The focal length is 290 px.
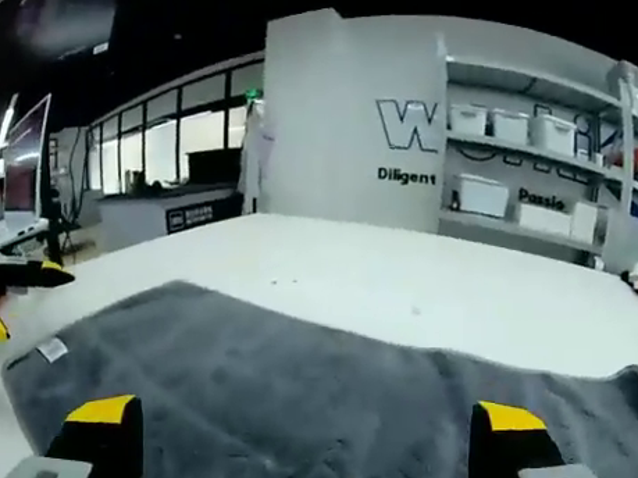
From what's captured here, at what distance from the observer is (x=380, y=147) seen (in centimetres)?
254.1

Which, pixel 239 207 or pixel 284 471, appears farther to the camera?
pixel 239 207

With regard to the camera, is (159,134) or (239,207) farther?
(159,134)

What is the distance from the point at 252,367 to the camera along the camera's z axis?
0.841ft

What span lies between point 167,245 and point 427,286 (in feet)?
2.02

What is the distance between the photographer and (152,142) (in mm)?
4268

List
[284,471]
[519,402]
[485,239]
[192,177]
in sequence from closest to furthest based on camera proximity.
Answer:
[284,471]
[519,402]
[485,239]
[192,177]

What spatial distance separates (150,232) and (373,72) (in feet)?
7.82

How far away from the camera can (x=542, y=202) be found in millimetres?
2011

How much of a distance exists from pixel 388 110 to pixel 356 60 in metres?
0.58

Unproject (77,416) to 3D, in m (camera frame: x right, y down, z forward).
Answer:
(-0.075, 0.053, 0.055)

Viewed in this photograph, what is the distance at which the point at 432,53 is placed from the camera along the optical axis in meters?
2.15

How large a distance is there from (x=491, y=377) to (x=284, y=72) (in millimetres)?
2973

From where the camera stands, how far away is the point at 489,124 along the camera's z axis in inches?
71.05

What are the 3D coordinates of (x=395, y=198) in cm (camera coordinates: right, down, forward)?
(68.9, -37.7, 258.8)

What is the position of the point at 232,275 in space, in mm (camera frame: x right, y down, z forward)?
(-151, 64, 500)

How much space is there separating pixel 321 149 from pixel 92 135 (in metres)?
5.69

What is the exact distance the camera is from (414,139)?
7.892 ft

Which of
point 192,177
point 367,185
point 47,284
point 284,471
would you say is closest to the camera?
point 284,471

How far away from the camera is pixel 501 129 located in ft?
5.55

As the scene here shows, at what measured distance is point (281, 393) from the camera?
22.3 centimetres

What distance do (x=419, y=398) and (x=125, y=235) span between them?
2.73m

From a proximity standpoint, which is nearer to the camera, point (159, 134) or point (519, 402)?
point (519, 402)
